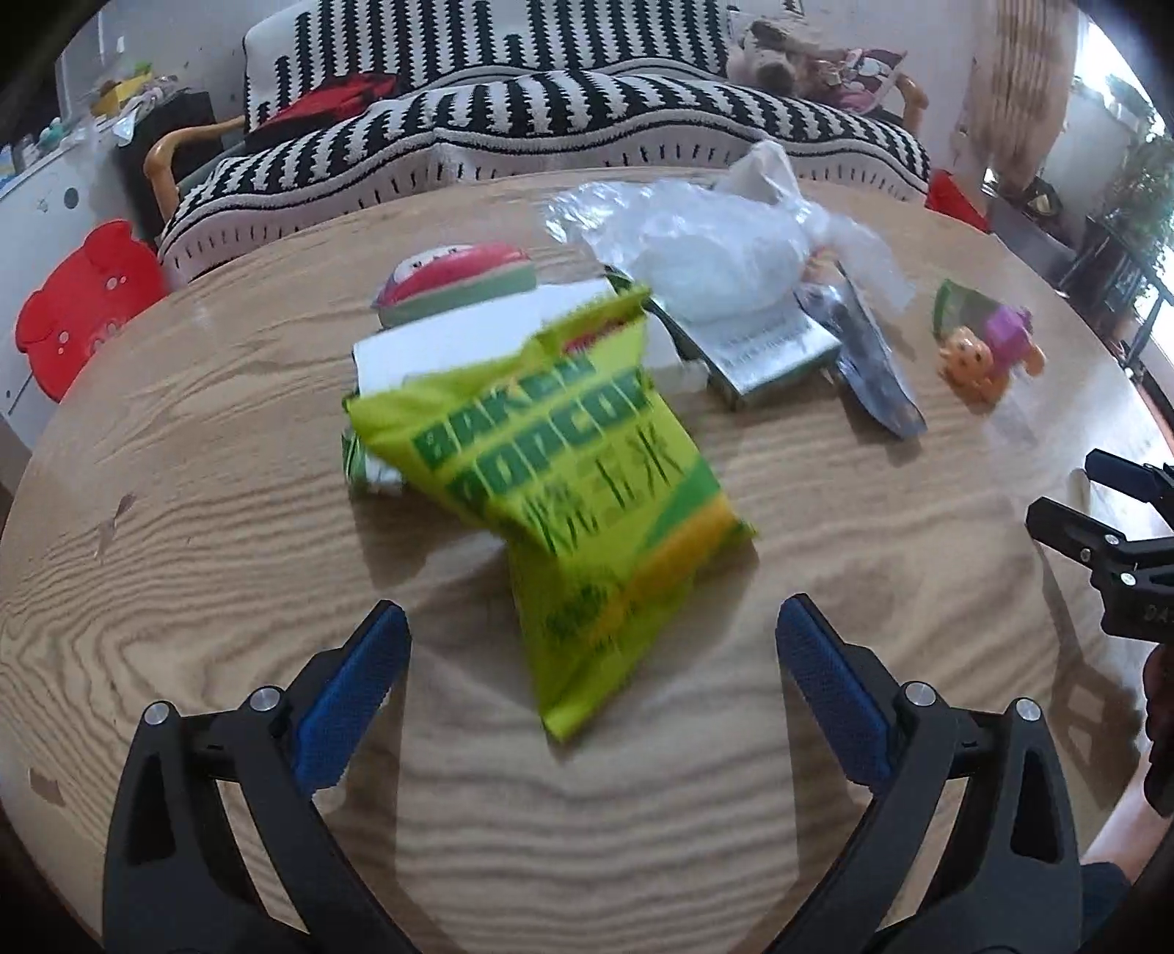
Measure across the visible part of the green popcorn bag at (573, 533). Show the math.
Physical span ≈ 7.8 cm
Opposite edges: (500, 359), (631, 669)
Span in the image = √((631 − 500)² + (669 − 359)²) = 337 px
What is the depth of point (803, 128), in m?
0.582
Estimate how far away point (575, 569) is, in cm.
8.3
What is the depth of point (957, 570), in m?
0.118
